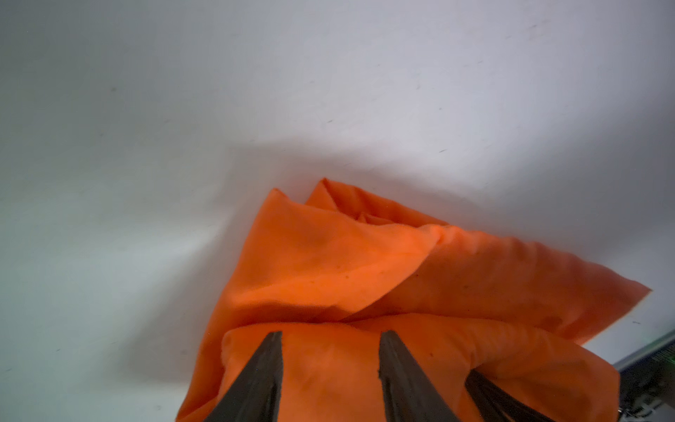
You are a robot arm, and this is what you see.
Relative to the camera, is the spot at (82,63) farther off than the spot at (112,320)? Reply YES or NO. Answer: NO
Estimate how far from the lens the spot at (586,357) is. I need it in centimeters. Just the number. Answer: 17.8
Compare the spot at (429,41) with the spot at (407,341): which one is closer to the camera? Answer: spot at (429,41)
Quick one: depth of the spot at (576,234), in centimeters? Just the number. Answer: 19.3
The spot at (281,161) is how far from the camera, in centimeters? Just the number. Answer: 12.2
